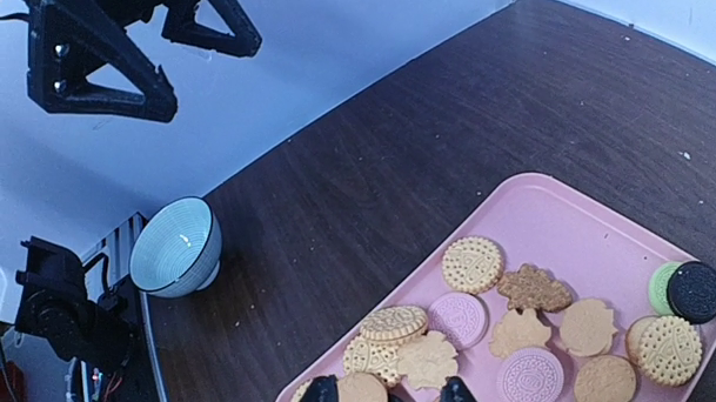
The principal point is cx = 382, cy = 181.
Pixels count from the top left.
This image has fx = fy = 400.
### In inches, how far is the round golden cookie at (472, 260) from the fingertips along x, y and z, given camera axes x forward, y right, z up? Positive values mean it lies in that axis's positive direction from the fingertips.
[8.1, 2.6, -0.3]

